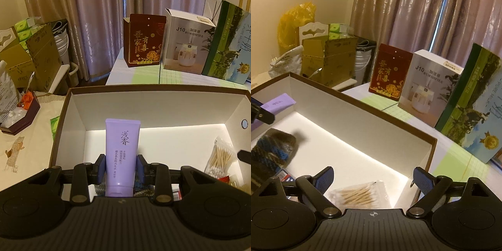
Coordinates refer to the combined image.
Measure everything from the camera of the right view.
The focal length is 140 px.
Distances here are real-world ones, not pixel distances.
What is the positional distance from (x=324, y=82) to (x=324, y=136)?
821 mm

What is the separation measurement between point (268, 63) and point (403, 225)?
1660 mm

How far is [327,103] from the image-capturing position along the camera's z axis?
26.5 cm

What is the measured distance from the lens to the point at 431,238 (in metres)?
0.038

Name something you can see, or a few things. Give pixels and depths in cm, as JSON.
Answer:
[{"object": "small red-and-blue packet", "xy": [284, 174], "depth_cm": 19.4}]

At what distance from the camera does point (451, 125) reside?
1.199 feet

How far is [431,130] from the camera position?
0.401 m

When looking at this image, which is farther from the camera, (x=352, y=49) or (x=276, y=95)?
(x=352, y=49)

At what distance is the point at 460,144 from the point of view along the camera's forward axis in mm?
368

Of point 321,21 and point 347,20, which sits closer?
point 321,21

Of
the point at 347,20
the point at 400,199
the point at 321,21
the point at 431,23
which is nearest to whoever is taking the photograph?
the point at 400,199

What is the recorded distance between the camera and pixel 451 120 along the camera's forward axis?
360mm

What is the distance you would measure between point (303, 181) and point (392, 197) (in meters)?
0.195

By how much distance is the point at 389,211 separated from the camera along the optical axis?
0.056 m

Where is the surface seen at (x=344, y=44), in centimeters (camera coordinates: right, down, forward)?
(-23.9, -62.3, 98.4)

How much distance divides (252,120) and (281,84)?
0.187 m

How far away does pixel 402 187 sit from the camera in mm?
253

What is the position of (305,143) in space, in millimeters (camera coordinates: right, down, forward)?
(-151, 37, 284)
